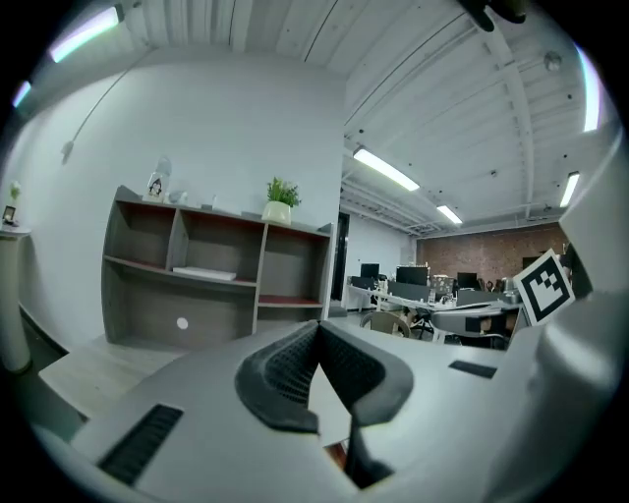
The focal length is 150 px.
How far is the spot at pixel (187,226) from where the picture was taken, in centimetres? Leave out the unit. 44.3
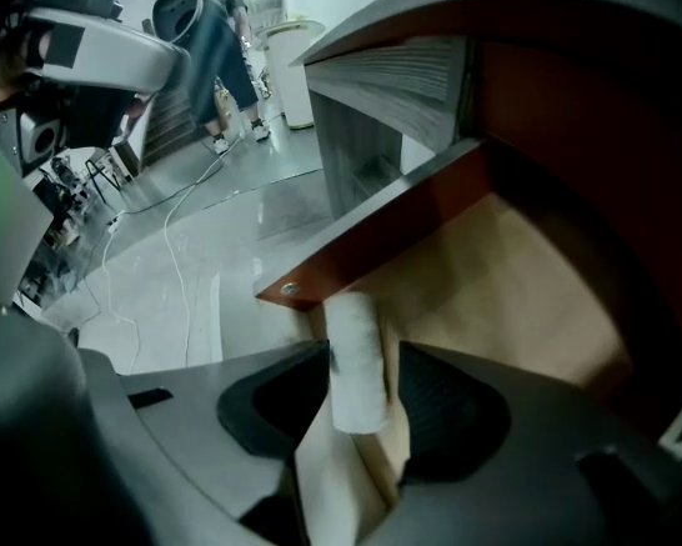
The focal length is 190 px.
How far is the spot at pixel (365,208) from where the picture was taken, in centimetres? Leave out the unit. 9.9
